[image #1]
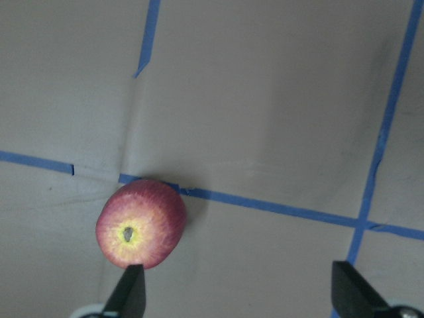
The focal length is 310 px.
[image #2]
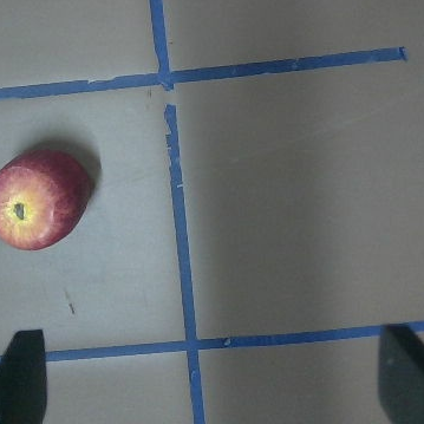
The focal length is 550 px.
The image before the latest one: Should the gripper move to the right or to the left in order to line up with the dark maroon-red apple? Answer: Left.
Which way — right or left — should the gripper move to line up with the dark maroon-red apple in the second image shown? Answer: Left.
